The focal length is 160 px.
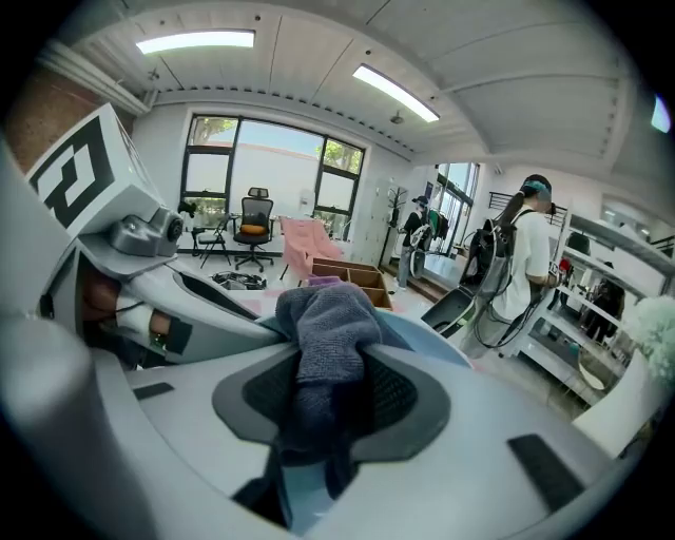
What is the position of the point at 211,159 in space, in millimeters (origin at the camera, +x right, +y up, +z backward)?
(-2266, 1950, -2192)

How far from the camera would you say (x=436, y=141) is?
241.6 cm

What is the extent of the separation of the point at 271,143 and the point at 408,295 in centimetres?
370.9

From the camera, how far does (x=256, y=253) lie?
2.685 meters

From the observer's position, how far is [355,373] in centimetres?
7.3

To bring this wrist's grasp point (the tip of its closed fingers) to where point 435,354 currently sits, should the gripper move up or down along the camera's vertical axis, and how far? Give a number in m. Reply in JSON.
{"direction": "down", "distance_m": 0.020}

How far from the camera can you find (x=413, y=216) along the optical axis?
243.8 cm

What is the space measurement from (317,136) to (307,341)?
3.713 metres

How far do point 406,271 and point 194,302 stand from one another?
9.638 feet

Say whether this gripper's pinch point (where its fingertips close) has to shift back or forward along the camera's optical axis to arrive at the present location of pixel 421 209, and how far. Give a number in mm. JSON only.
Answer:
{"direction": "forward", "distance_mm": 2283}

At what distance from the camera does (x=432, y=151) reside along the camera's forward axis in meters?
2.766

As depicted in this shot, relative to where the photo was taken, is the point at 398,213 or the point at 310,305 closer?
the point at 310,305

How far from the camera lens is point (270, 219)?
250.0cm

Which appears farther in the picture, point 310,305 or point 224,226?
point 224,226

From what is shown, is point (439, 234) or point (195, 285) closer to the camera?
point (195, 285)

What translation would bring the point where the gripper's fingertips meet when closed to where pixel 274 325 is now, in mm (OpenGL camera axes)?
(-37, 9, -2)

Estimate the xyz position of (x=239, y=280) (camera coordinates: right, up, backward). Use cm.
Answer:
(-120.5, -18.9, -186.7)

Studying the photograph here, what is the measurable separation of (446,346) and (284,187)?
130.23 inches

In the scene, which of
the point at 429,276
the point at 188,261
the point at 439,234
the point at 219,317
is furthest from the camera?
the point at 439,234

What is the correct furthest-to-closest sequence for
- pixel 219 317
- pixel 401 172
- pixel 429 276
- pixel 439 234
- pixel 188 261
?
pixel 439 234
pixel 401 172
pixel 429 276
pixel 188 261
pixel 219 317

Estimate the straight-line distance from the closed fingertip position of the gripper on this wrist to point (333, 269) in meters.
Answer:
0.307

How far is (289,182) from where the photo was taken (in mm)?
2830

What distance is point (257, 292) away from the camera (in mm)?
426

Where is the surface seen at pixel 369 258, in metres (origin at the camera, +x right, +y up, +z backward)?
(0.724, 0.131, -3.220)

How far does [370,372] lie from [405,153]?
4.391m

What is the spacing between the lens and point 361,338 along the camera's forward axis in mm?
87

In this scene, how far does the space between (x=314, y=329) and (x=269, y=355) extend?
0.091 feet
